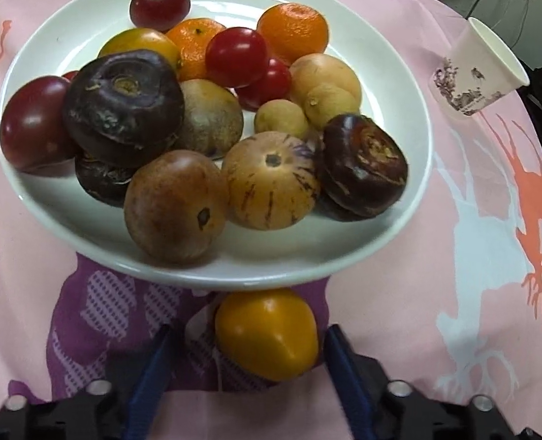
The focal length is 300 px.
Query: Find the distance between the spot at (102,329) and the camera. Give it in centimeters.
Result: approximately 11.1 centimeters
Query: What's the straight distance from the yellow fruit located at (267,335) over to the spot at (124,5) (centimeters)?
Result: approximately 23.4 centimeters
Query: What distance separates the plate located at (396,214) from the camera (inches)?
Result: approximately 5.3 inches
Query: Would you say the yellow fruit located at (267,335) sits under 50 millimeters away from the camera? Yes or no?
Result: no
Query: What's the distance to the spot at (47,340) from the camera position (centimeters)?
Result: approximately 10.0 centimeters
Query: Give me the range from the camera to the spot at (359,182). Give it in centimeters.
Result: approximately 10.4 centimeters
